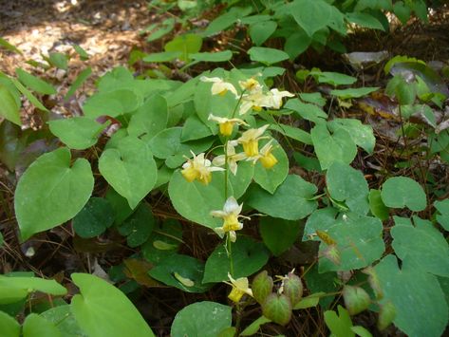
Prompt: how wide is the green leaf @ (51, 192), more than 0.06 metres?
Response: no

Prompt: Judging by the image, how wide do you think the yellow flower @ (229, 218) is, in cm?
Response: I'd put it at 2.0 centimetres.

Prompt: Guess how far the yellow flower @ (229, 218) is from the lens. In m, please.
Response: Its depth is about 0.395 metres.

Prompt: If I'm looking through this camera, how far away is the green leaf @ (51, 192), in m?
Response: The green leaf @ (51, 192) sits about 0.456 metres away.

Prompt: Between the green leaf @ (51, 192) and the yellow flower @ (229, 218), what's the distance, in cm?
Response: approx 12.7 centimetres

